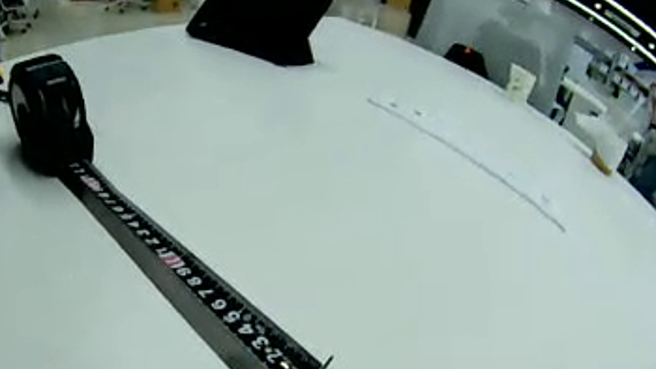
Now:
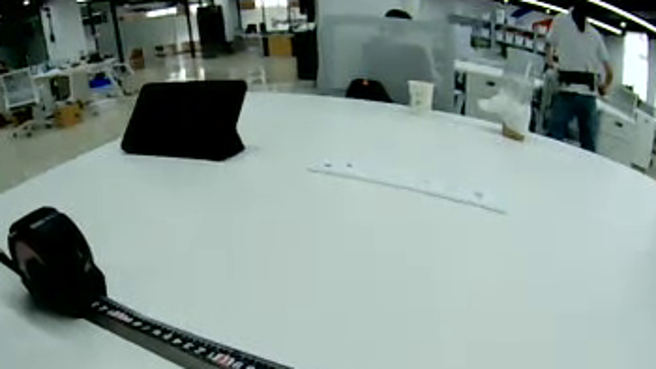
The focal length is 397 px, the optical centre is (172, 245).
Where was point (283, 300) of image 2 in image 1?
[277, 220]
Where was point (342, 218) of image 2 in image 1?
[386, 160]
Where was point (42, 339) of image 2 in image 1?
[8, 190]
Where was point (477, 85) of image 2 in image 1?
[580, 107]
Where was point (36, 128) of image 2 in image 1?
[130, 7]
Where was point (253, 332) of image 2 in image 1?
[225, 243]
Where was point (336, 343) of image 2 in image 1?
[314, 291]
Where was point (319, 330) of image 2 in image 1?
[302, 268]
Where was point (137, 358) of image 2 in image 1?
[88, 231]
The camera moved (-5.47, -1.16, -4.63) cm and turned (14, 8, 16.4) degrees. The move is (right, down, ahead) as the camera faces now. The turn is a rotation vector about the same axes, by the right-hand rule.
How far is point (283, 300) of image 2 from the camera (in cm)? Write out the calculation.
Match in image 1: (277, 220)
Lens distortion: small
Without the rotation = (277, 220) rotated by (-14, -8, -16.4) degrees = (223, 296)
Shift in x = 223 − 283 = -60 px
Pixels from centre = 223 − 172 = 51 px
Depth = (focal length × move right − pixels from centre × move ahead) / shift = (397 × (-5.47) − 51 × (-4.63)) / (-60) = (-2171.59 − (-236.13)) / (-60) = -1935.46 / (-60) = 32.3 cm
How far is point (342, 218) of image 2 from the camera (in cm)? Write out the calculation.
Match in image 1: (386, 160)
Lens distortion: too large to triangulate
Depth by eye ≈ 41.4 cm
